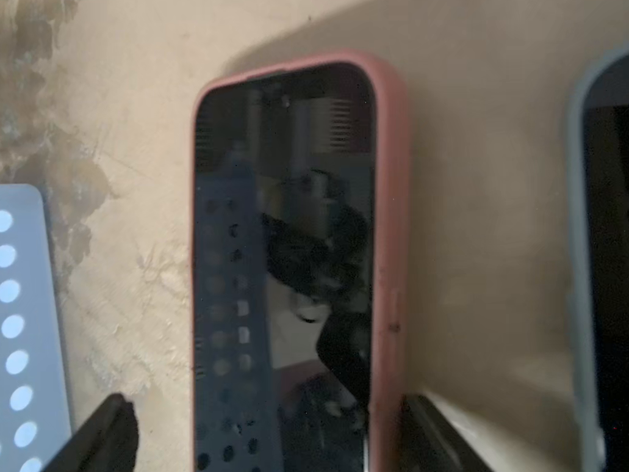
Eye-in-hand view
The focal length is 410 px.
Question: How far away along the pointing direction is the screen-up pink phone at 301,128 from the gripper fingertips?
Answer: ~4.0 cm

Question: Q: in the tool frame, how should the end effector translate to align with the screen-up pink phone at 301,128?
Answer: Right: 0.9 cm / up: 5.3 cm

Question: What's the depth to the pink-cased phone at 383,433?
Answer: ~9.4 cm

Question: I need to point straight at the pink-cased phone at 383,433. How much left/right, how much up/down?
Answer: Right: 2.6 cm / down: 0.1 cm

